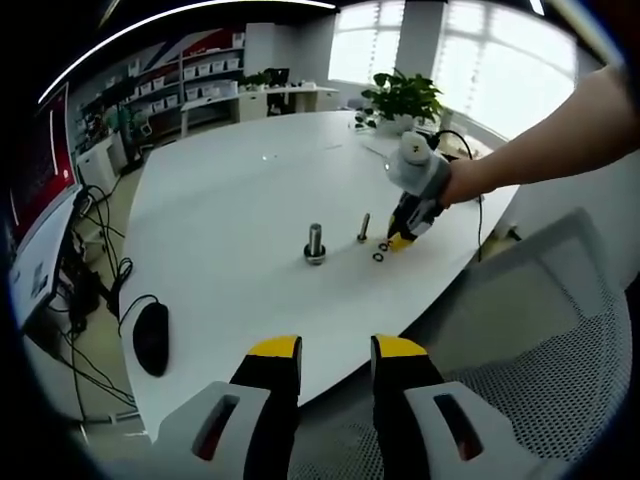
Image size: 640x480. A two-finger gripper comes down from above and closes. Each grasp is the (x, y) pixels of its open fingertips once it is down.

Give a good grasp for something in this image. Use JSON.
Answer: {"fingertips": [[296, 236], [334, 251]]}

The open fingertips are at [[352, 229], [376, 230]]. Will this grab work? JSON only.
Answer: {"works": true}

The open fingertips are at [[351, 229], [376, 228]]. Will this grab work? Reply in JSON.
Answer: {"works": true}

